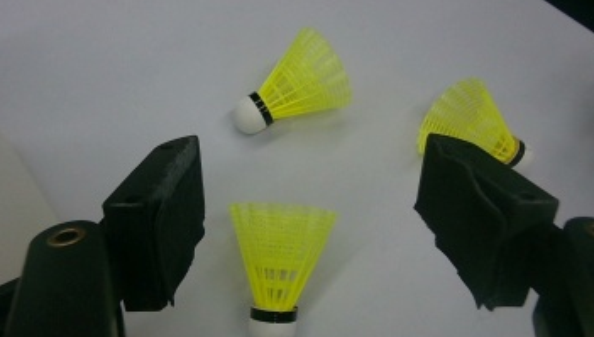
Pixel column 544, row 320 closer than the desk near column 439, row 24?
Yep
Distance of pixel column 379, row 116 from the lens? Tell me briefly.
Somewhere near 12.0 in.
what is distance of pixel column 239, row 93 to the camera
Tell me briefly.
11.5 in from the camera.
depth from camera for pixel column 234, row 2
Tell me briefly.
Its depth is about 13.5 in.
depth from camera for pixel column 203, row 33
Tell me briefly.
About 12.5 in from the camera.
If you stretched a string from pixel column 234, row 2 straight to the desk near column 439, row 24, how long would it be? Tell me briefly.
Just about 8.1 in.
